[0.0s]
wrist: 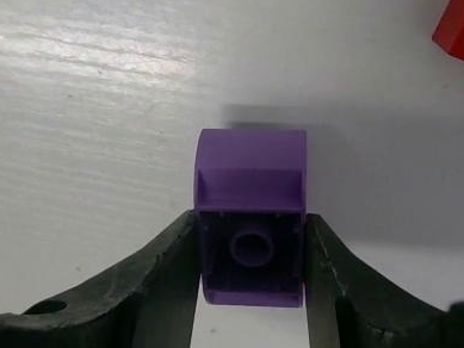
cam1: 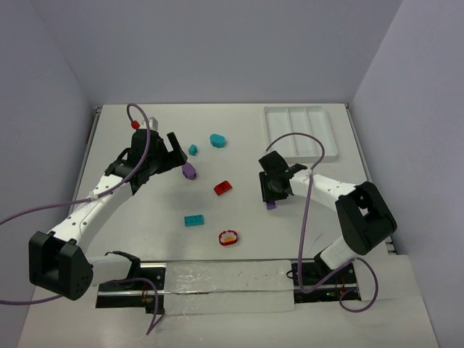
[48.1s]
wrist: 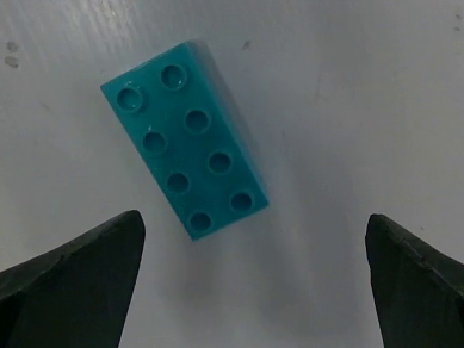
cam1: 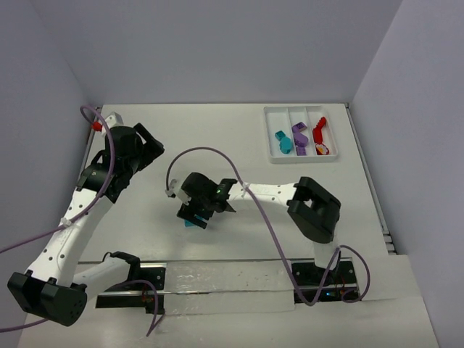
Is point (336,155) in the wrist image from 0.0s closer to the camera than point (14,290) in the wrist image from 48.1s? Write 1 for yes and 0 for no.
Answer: 0
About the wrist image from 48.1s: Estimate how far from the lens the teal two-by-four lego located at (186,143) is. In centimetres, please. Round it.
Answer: 16
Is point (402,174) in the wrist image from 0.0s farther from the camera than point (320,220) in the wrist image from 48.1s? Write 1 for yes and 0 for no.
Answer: 0
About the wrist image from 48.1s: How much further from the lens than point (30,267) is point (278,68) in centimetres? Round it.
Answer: 7
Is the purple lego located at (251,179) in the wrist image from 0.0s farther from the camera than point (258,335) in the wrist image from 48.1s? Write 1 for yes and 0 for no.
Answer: 0
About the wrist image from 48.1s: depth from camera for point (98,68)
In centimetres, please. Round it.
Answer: 17
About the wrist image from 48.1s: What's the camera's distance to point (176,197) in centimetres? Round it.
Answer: 16
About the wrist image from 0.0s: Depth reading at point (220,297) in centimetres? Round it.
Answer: 15
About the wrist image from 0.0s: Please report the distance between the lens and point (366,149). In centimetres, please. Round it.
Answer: 15
